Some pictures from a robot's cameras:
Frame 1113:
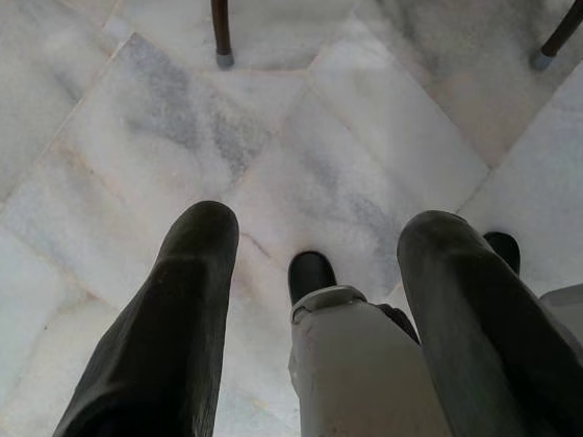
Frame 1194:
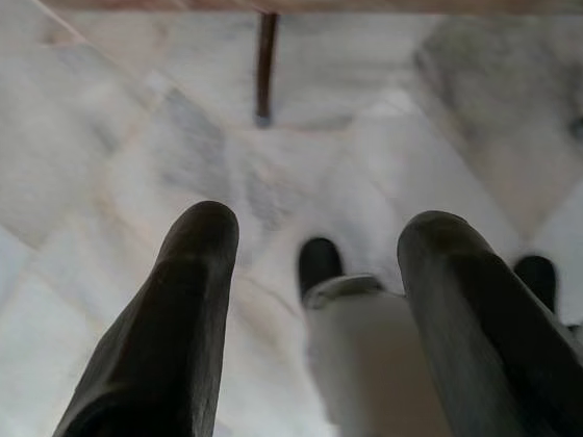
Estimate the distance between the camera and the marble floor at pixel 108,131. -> 61.7 cm.
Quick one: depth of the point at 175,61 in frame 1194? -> 60.7 cm.
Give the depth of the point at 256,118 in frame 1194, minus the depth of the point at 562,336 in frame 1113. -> 54.7 cm.
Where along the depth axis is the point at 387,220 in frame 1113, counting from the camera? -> 61.4 cm.
